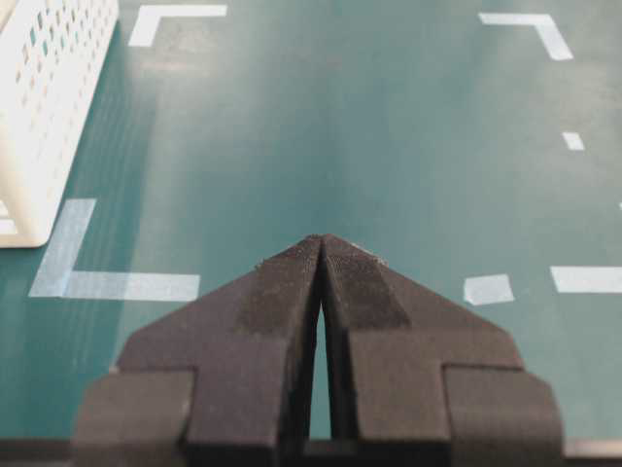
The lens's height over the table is 263 millimeters.
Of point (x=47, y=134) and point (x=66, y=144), point (x=47, y=134) is higher.
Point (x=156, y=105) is 0 millimeters above the table.
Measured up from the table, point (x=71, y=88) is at 36 millimeters.
